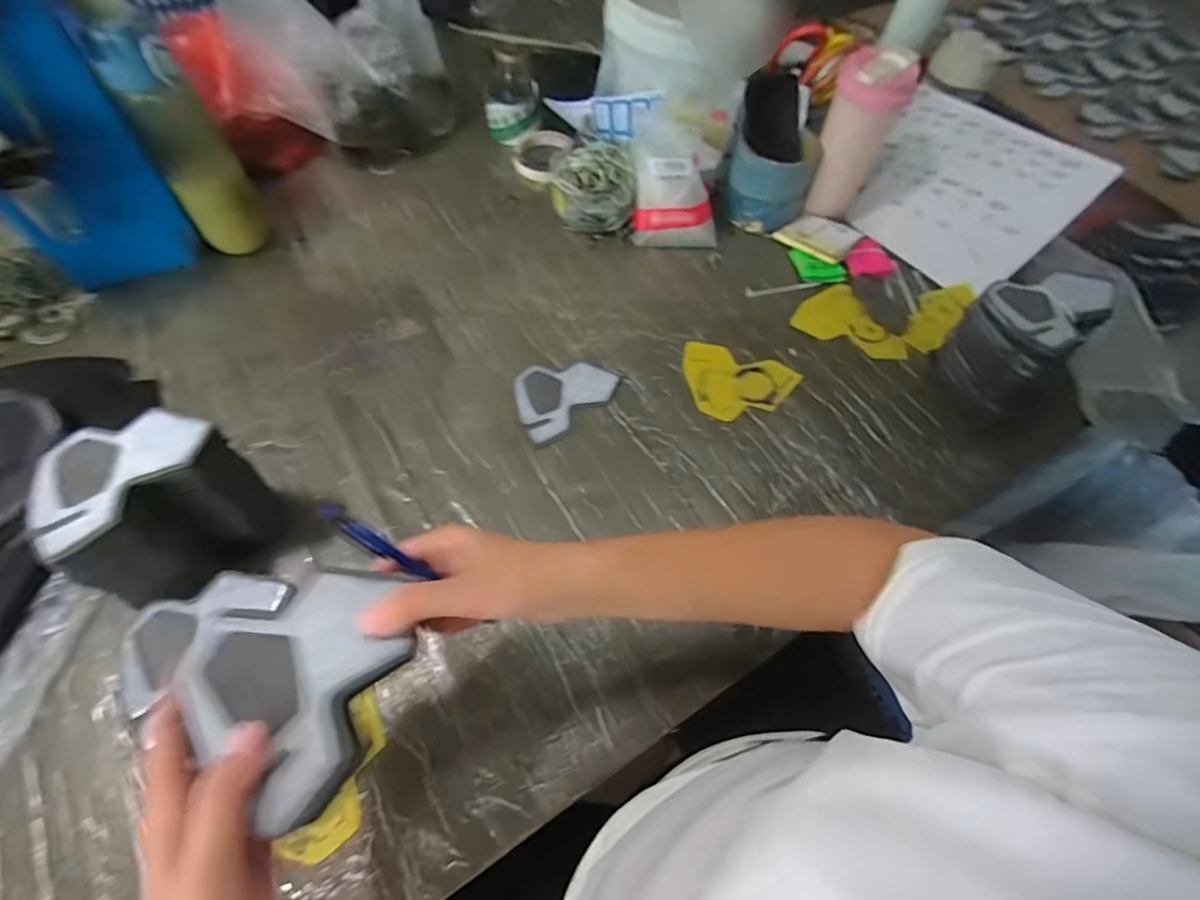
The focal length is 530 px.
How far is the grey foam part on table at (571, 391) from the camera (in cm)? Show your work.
Edges: (513, 383), (620, 382)
Real span ≈ 11.9 cm
Apparent span = √((620 − 513)² + (383 − 382)²) = 107 px
Distance = focal length × real span / apparent span = 530 × 11.9 / 107 = 58.9 cm
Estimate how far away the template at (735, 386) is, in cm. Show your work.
Edges: (683, 351), (800, 383)
Real span ≈ 14.0 cm
Apparent span = √((800 − 683)² + (383 − 351)²) = 121 px
Distance = focal length × real span / apparent span = 530 × 14.0 / 121 = 61.3 cm
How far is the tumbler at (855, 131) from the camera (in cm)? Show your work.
Edges: (886, 48), (836, 218)
Real span ≈ 22.8 cm
Apparent span = √((886 − 836)² + (218 − 48)²) = 177 px
Distance = focal length × real span / apparent span = 530 × 22.8 / 177 = 68.3 cm
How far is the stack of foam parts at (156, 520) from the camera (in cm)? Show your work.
Edges: (26, 511), (287, 511)
Real span ≈ 21.5 cm
Apparent span = 287 − 26 = 261 px
Distance = focal length × real span / apparent span = 530 × 21.5 / 261 = 43.7 cm
